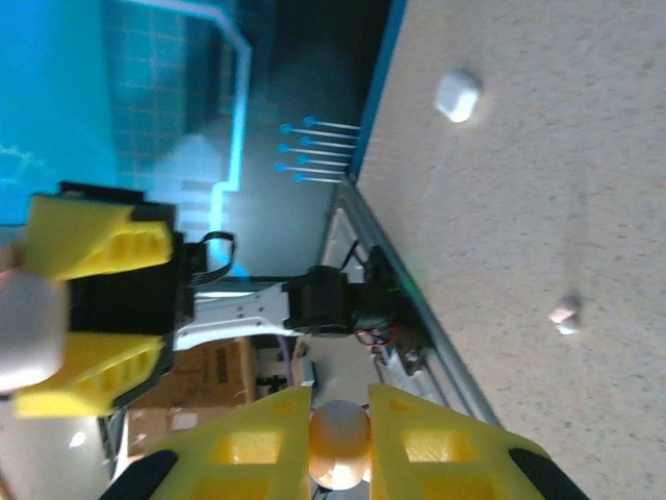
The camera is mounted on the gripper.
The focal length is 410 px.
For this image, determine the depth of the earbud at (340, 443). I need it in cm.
8.7

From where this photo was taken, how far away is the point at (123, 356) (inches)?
6.4

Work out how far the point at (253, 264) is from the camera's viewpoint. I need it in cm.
87.6

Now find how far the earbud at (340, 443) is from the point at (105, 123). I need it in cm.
70.4

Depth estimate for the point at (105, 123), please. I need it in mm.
638

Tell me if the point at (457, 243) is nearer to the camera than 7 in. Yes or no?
No

